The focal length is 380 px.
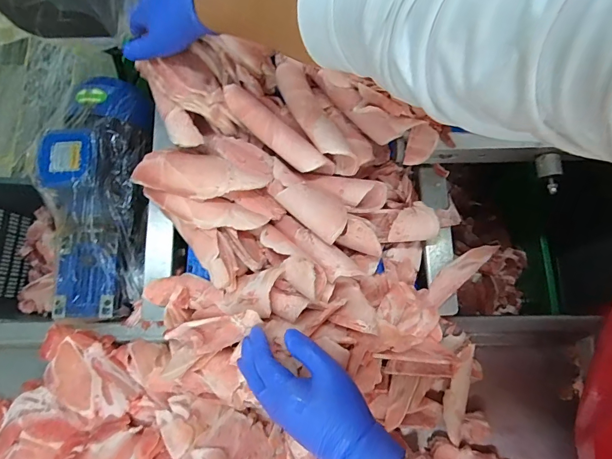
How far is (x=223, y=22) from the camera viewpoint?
0.41 meters

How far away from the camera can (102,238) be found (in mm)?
550

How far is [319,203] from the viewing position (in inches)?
19.21

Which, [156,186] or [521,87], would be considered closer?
[521,87]

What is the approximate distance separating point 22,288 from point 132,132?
839 mm

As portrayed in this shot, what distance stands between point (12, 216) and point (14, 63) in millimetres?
1048

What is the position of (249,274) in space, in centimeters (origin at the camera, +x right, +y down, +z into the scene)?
(-7.5, 6.0, 50.4)

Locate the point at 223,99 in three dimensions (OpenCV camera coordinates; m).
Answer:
(-0.118, -0.186, 0.540)

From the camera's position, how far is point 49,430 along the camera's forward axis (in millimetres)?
504

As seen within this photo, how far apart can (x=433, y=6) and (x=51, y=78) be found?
191.4 cm

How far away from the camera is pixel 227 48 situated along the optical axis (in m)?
0.56

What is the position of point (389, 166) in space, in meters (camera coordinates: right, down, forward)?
(0.127, -0.096, 0.571)

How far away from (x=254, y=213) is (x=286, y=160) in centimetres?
8.7

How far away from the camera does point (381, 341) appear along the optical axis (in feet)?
1.57

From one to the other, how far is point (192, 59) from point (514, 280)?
0.96m

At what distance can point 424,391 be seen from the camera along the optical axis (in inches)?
21.52

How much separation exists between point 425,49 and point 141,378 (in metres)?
0.55

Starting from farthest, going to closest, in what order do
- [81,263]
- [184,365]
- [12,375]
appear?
[12,375]
[81,263]
[184,365]

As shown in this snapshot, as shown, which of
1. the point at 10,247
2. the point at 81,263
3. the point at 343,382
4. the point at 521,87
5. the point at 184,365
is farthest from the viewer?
the point at 10,247

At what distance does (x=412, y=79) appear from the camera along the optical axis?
279 mm

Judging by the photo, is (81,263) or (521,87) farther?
(81,263)

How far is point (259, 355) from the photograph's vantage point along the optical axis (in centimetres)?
40.9

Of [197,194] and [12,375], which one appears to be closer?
[197,194]
